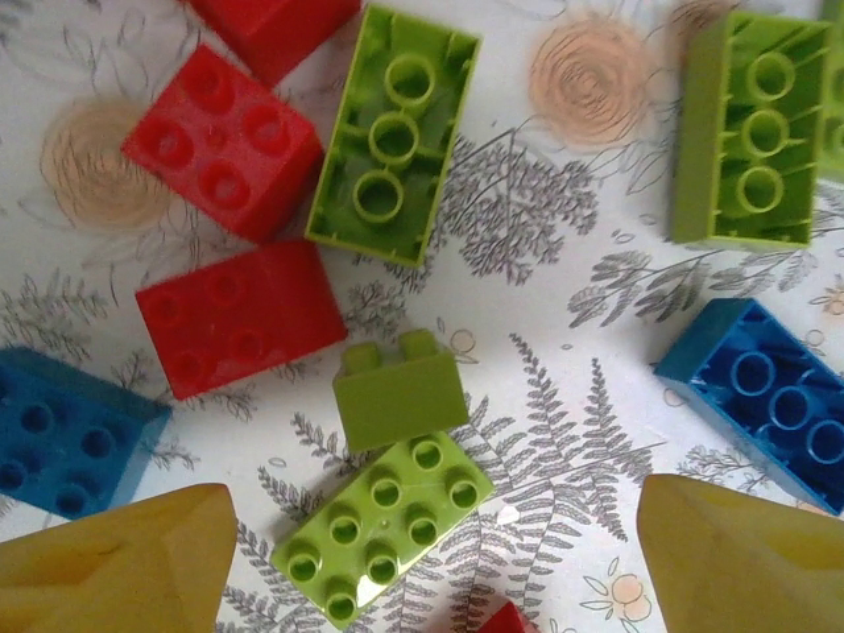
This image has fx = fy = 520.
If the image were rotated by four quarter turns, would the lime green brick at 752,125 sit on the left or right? right
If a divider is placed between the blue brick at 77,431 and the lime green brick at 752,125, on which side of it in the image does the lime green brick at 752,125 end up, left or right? right
